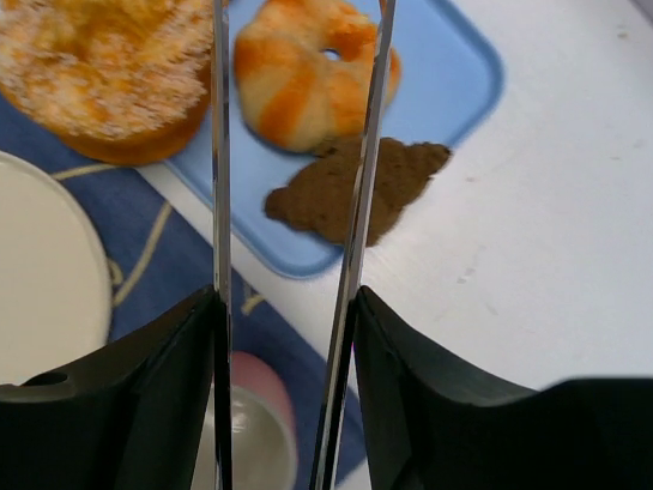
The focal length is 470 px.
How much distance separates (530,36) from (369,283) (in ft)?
0.703

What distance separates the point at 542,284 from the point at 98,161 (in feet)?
1.078

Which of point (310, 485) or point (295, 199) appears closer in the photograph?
point (295, 199)

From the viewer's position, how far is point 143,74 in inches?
9.35

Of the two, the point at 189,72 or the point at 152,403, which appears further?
the point at 189,72

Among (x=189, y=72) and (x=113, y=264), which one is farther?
(x=113, y=264)

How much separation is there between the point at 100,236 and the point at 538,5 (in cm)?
35.4

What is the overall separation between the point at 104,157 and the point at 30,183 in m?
0.064

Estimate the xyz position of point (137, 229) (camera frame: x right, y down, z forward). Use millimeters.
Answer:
(-130, -11, 316)

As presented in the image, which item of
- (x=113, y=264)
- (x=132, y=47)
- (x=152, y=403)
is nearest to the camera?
(x=152, y=403)

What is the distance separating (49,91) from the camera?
8.84 inches

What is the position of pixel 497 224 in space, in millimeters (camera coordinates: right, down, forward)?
(125, -15, 348)

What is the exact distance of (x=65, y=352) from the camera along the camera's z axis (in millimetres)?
313

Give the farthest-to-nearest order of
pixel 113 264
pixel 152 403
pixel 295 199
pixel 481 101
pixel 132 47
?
pixel 481 101 > pixel 113 264 > pixel 295 199 > pixel 132 47 > pixel 152 403

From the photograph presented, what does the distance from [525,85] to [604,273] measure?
15.2 cm

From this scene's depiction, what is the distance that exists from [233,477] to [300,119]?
0.206 meters

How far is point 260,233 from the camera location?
0.328 meters

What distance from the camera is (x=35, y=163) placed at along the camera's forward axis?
0.310 meters

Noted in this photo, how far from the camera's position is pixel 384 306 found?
4.89 inches

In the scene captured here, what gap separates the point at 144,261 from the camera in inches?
12.57

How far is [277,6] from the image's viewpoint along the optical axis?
29.6 centimetres

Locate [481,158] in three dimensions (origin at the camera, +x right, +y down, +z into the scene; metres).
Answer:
(0.112, -0.063, 0.345)

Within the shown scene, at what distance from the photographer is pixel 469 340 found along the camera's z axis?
0.350 meters
